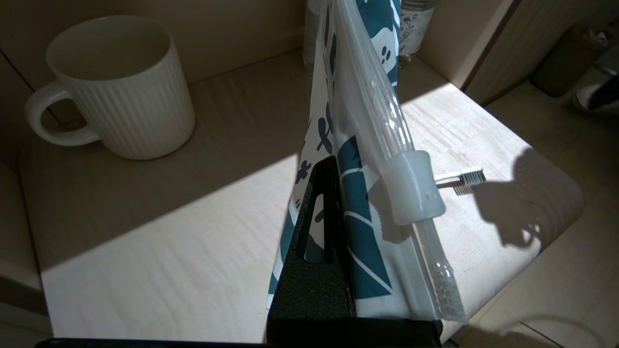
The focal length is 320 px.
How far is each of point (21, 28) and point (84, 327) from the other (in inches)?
9.17

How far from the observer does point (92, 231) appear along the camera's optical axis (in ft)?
0.800

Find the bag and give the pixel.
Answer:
[360, 203]

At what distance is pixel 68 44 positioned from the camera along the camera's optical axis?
0.820 feet

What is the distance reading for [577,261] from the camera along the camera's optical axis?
1.060 metres

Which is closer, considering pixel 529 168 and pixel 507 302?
pixel 529 168

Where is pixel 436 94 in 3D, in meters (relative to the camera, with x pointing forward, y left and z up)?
(0.387, -0.153, 0.105)

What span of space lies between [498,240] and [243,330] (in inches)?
9.10

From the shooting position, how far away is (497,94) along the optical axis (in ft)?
4.800

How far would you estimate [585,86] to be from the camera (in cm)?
157.2

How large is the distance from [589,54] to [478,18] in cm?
159.5

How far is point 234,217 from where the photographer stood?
26.6cm

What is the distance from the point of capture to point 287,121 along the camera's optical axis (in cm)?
33.8

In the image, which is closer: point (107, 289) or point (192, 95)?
point (107, 289)

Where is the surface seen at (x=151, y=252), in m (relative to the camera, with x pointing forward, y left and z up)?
(0.240, 0.124, -0.056)

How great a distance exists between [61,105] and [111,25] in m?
0.090

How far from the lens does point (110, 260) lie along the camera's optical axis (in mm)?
233

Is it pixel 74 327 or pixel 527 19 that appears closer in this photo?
pixel 74 327
